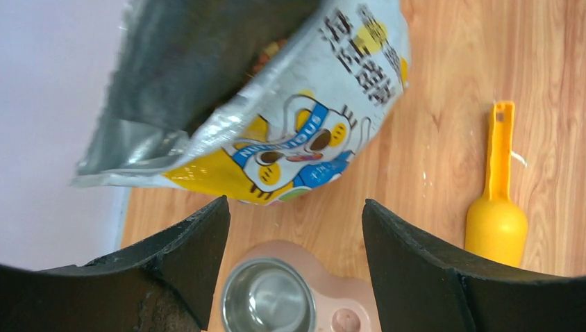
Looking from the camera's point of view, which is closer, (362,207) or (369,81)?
(369,81)

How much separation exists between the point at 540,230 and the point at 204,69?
1.334 feet

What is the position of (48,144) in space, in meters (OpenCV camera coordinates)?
(-0.361, -0.031, 0.446)

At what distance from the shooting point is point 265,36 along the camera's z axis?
315 mm

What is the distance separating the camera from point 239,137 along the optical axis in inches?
8.28

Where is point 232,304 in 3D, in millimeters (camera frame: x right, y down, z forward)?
(-83, 190, 410)

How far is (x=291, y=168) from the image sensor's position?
0.936 ft

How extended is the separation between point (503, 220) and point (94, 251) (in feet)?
2.04

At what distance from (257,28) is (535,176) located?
1.187ft

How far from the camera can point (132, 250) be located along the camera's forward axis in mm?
84

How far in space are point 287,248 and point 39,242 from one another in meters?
0.37

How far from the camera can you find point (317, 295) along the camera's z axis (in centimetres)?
36.3

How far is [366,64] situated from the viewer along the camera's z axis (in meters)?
0.24

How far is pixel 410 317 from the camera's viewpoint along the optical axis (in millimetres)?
85

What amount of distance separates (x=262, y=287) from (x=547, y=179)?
38.5cm

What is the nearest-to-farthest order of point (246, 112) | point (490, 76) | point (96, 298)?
point (96, 298), point (246, 112), point (490, 76)

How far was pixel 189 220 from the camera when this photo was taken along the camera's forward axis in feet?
0.36

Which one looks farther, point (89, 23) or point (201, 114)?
point (89, 23)

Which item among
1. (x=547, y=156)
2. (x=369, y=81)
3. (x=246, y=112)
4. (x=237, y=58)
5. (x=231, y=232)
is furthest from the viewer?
(x=231, y=232)

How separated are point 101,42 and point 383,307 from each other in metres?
0.59

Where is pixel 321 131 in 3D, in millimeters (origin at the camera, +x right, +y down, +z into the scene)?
(24, -29, 250)

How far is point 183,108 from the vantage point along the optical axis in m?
0.25

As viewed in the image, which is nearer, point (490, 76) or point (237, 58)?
point (237, 58)
